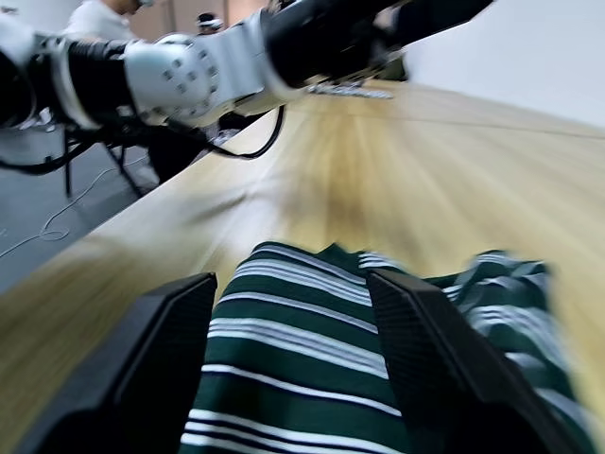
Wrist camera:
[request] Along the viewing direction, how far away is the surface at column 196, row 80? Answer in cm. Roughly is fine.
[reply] 21 cm.
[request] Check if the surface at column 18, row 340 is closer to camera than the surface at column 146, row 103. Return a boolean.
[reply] True
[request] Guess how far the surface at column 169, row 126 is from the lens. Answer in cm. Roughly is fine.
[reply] 24 cm.
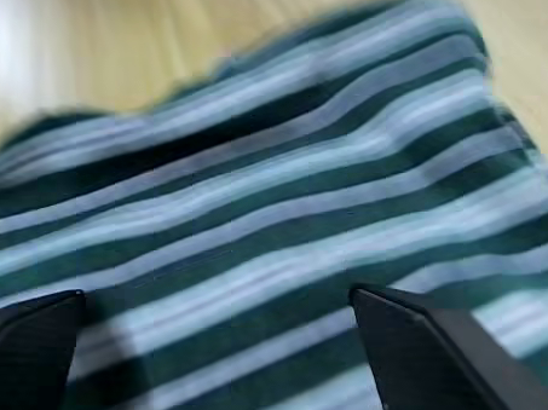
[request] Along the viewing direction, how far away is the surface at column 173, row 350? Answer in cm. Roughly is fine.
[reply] 9 cm.
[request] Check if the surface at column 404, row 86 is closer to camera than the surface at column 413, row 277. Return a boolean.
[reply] False
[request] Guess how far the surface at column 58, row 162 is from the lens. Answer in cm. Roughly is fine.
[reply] 12 cm.
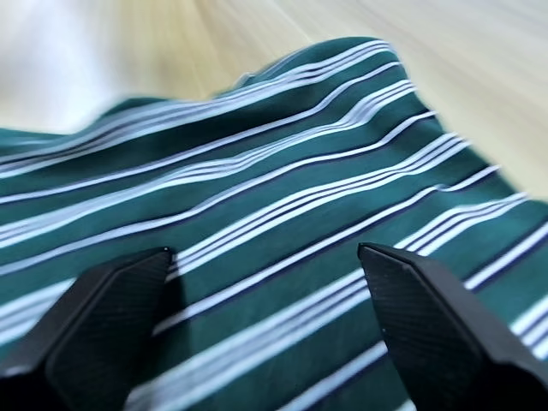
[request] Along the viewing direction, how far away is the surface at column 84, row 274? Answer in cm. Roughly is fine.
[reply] 7 cm.
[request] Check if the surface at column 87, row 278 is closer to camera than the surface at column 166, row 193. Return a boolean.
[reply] True
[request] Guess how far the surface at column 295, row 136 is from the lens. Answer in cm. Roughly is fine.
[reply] 14 cm.
